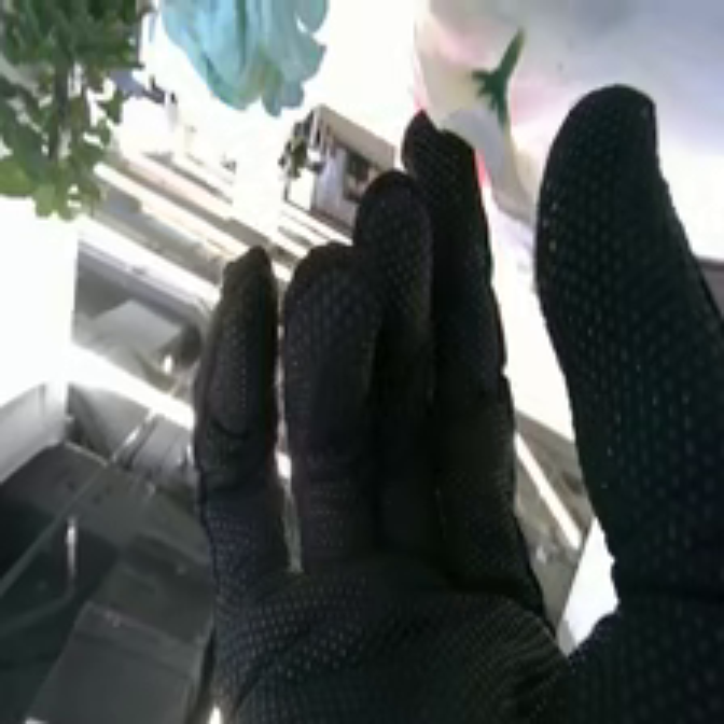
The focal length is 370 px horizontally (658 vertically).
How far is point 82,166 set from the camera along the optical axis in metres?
2.49

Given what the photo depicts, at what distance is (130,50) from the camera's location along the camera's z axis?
2445mm

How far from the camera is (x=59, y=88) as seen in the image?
2.36 meters

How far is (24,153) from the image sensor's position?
2.30 meters

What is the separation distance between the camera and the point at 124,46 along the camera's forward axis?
7.919 ft

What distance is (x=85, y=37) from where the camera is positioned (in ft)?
7.57

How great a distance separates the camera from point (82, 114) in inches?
97.15

